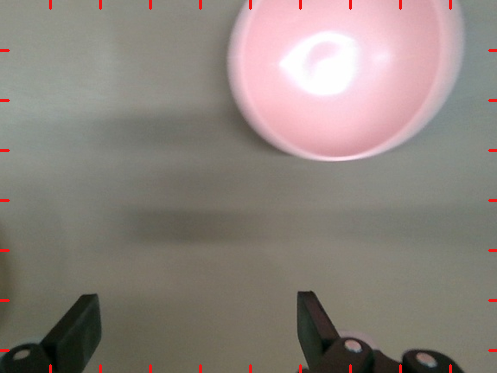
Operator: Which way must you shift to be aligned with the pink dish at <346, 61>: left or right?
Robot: Right.
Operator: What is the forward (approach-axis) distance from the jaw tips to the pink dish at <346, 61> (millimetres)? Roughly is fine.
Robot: 105 millimetres.
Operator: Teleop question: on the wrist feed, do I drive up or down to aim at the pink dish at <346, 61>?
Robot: Up.
